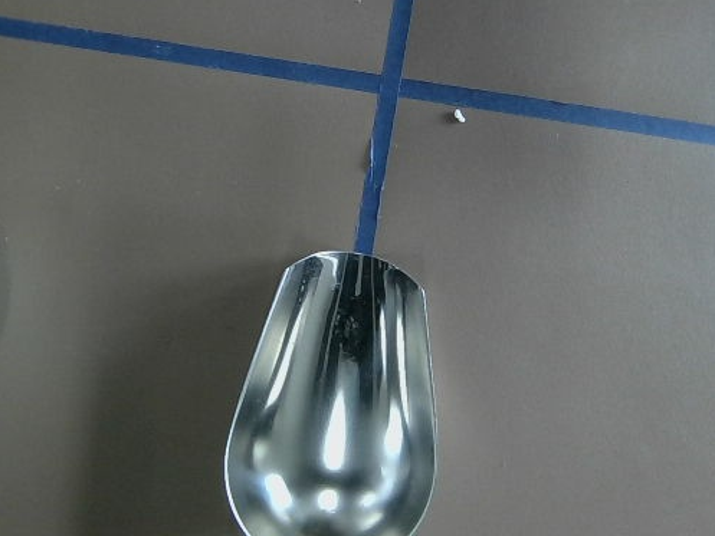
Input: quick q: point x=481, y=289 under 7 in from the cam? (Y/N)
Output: N
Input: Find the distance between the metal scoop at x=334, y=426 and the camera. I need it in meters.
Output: 0.317
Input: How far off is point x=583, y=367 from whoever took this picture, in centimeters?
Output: 34.7
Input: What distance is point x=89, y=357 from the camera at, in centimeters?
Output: 34.2
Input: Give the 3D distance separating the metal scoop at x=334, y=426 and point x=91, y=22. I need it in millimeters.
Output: 240
